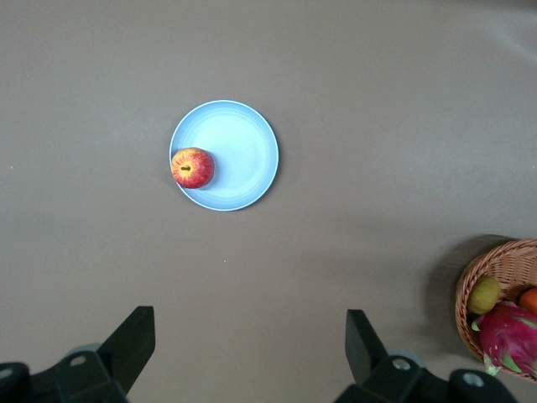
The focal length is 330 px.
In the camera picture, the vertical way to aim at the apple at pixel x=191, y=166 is up.
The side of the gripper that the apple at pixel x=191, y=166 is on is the left.
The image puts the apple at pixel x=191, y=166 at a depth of fifty-six centimetres.
